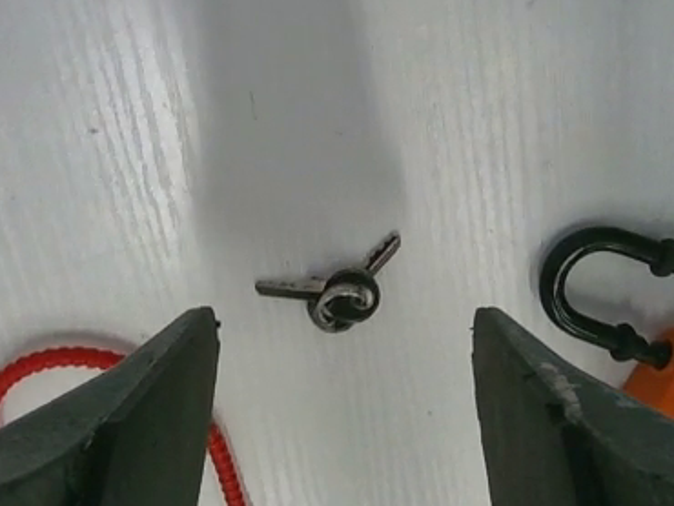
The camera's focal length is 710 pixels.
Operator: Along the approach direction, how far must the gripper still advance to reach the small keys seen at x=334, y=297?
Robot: 25 mm
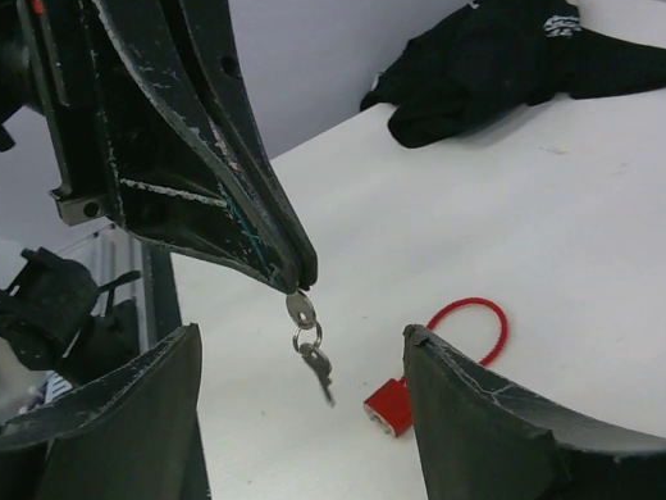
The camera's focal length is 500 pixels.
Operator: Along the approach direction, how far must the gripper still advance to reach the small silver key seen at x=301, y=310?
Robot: 16 mm
